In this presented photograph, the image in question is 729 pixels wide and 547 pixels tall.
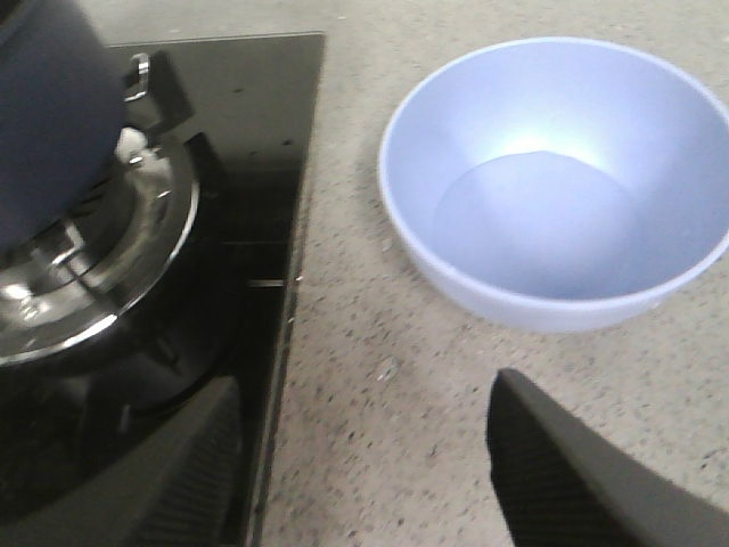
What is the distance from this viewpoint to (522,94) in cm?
29.1

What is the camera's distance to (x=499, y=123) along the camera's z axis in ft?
0.984

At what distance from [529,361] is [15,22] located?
249 mm

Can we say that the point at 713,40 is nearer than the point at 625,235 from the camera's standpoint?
No

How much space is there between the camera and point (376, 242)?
0.312 meters

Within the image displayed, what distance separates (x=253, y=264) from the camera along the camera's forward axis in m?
0.306

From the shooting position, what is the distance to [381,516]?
0.772 feet

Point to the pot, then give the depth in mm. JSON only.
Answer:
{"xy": [46, 114], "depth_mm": 225}

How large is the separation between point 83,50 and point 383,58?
21.1 centimetres

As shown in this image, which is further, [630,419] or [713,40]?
[713,40]

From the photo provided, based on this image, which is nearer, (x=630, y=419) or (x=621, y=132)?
(x=630, y=419)

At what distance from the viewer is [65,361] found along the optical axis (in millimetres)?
287

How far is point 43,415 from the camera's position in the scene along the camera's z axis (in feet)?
0.895

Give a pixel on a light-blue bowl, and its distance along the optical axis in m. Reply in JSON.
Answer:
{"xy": [558, 184], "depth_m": 0.304}

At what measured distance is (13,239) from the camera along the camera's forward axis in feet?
0.783

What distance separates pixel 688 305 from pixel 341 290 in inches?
6.72

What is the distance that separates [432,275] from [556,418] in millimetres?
141

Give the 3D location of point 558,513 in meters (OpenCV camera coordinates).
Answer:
(0.027, 0.036, 0.081)

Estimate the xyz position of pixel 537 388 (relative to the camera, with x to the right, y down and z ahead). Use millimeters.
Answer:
(31, 23, 104)
